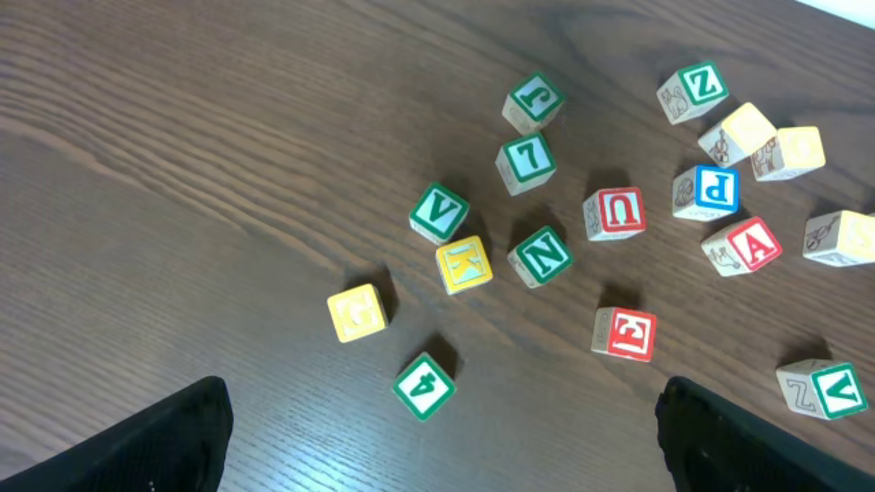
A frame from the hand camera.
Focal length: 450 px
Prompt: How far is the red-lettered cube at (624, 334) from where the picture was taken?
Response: 11.1 in

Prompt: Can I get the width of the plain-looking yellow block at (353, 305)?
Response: 1.3 in

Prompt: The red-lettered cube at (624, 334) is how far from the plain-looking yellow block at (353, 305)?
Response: 6.8 in

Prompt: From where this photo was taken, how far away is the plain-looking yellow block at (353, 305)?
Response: 11.1 in

